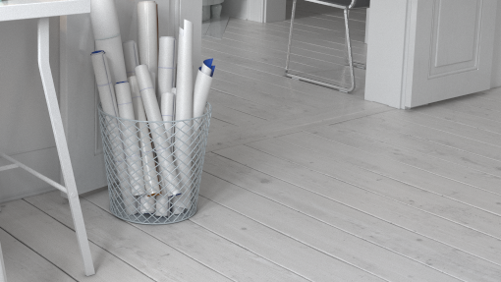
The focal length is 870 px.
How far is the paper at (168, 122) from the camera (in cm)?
286.7
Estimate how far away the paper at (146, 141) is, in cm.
282.4
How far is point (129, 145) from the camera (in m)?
2.75
